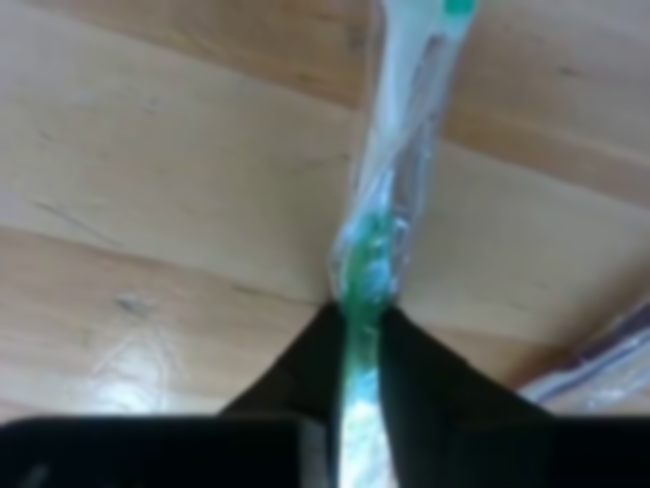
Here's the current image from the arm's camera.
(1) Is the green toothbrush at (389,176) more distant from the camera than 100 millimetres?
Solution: no
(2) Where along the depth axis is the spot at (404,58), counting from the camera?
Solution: around 69 millimetres
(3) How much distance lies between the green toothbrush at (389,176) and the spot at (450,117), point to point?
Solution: around 14 millimetres
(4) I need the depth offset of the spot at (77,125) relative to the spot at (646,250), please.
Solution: around -25 millimetres
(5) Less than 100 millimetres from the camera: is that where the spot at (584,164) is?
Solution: yes
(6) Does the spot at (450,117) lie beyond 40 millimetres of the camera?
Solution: yes
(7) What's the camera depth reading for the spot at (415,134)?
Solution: around 76 millimetres
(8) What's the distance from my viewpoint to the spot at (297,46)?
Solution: around 67 millimetres
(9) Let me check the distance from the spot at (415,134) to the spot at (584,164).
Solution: around 35 millimetres
